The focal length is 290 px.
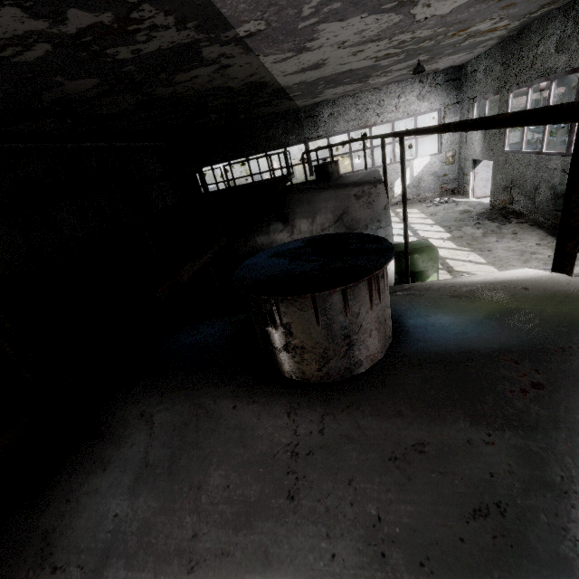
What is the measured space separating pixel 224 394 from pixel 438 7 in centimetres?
962

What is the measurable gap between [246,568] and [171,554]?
0.94ft

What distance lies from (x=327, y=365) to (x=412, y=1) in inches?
326

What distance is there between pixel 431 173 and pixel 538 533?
21.0 meters

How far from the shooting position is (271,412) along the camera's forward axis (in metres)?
1.26

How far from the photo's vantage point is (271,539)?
979 millimetres

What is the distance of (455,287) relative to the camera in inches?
71.1

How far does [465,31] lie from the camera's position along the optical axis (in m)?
9.29

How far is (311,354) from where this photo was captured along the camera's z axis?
1.25 metres

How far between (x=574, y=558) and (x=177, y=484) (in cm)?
128

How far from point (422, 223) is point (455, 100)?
8.11m

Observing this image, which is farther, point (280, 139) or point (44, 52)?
point (280, 139)

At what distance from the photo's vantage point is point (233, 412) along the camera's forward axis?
131 cm

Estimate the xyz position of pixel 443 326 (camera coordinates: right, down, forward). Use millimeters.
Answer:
(766, 182, 1438)

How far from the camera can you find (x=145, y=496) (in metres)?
1.15

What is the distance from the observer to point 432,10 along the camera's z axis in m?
6.82

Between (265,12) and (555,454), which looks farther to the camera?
(265,12)

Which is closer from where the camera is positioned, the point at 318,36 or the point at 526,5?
the point at 318,36

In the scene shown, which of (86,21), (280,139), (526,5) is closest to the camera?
(86,21)

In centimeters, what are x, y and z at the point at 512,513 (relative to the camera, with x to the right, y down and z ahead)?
(67, 68, 87)

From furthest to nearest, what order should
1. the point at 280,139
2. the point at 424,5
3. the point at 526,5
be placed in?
the point at 280,139
the point at 526,5
the point at 424,5

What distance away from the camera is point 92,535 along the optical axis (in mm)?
1119

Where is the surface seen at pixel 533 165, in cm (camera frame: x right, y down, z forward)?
(950, -485, 1128)
